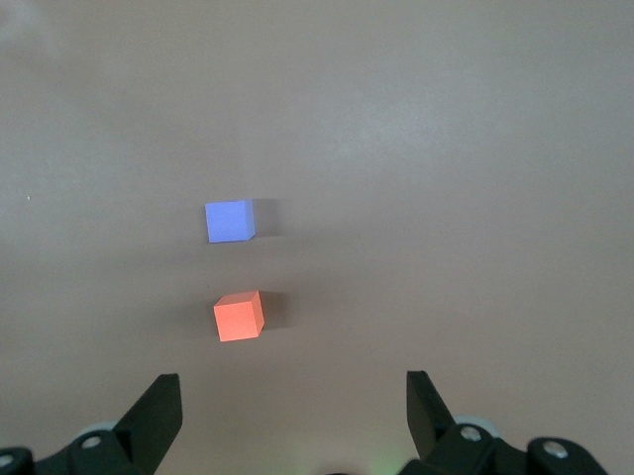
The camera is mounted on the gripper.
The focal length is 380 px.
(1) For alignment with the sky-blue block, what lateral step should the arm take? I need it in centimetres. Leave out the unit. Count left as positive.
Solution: +12.0
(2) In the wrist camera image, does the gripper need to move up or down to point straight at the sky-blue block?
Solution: up
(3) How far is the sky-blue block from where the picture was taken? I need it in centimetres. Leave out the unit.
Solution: 57.8
